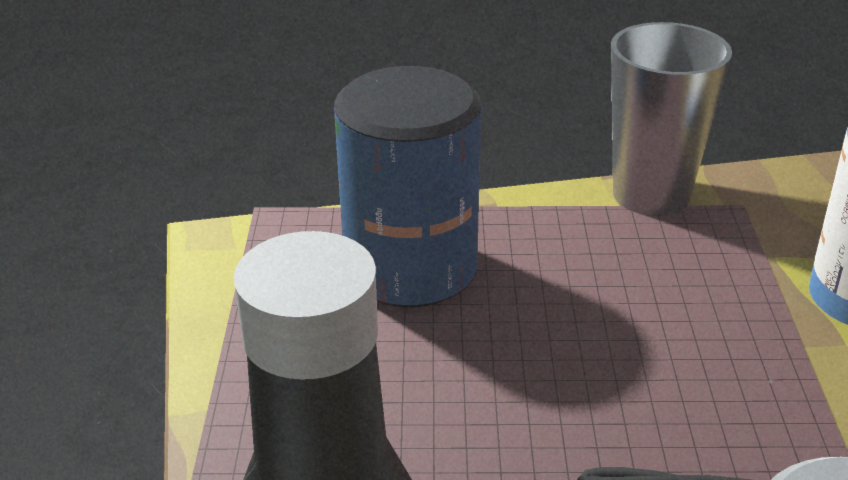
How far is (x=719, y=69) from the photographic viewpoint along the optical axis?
599 millimetres

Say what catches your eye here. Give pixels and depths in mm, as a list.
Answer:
- can (411,180): 537 mm

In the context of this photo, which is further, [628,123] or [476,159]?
[628,123]

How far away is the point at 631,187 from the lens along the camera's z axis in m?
0.651

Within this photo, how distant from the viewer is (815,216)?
657mm

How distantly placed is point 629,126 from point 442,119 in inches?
5.67

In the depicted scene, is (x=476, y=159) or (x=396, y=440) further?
(x=476, y=159)

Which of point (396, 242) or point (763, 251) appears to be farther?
point (763, 251)

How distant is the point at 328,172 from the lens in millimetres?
2066

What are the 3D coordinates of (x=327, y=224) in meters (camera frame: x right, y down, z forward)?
(-0.057, -0.009, 0.653)

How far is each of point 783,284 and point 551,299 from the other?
12.9 centimetres

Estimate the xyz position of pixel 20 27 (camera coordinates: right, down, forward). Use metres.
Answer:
(-0.956, -0.504, 2.603)

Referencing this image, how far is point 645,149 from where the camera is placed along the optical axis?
0.628 meters

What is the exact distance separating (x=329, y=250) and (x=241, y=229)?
0.421 metres

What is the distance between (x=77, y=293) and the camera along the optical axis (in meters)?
1.774

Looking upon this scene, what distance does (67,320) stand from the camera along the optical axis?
1719 millimetres

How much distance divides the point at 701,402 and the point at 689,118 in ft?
0.553

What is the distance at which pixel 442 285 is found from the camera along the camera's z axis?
0.580m
